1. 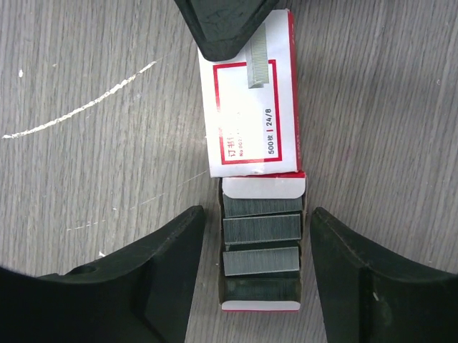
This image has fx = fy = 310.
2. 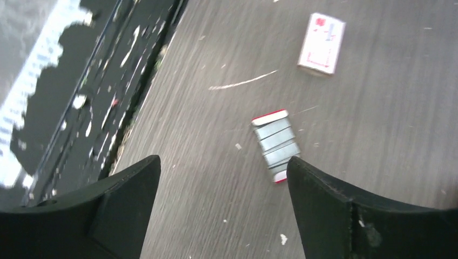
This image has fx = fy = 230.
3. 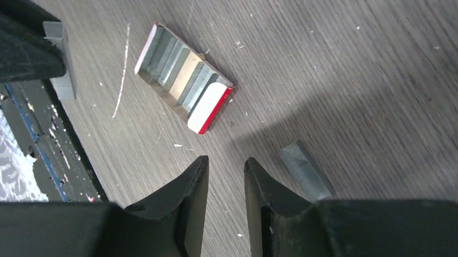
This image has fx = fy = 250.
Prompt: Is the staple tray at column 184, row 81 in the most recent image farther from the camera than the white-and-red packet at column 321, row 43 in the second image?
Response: no

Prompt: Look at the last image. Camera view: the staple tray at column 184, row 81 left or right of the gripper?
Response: left

